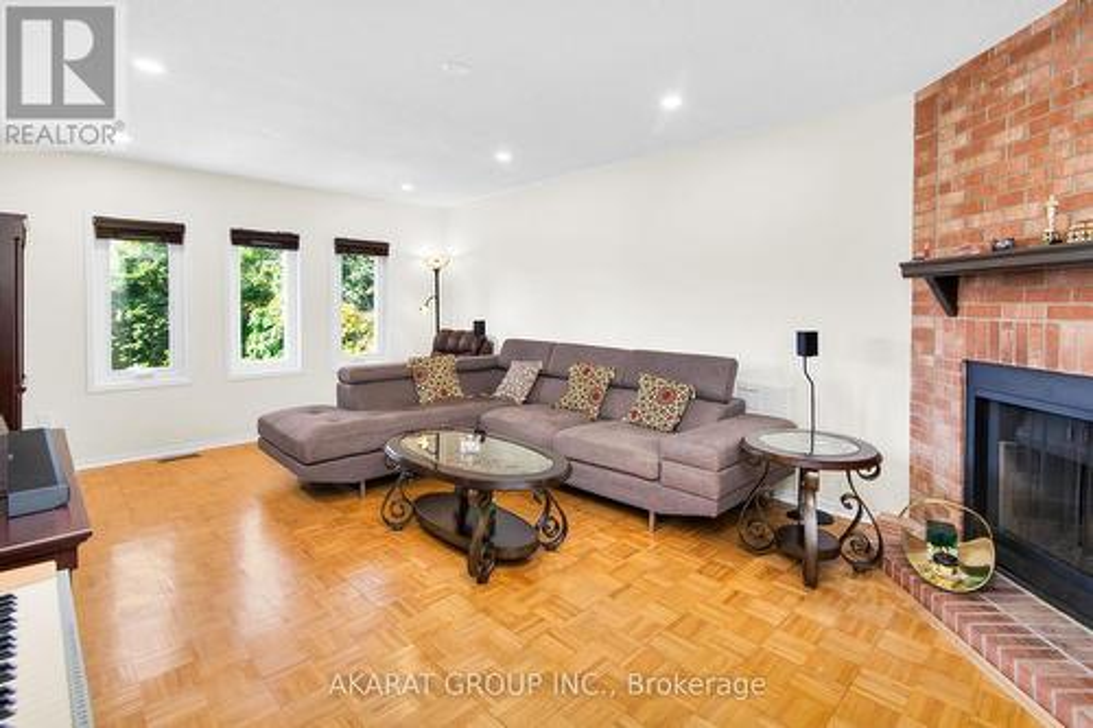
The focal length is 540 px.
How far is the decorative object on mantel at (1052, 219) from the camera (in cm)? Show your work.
Opposite edges: (1050, 196), (1052, 244)
Real size ≈ 18.6 cm
Size in pixels = sqrt((1052 - 1050)^2 + (244 - 196)^2) = 48 px
Depth = focal length * real size / size in pixels = 540 * 18.6 / 48 = 209.2 cm
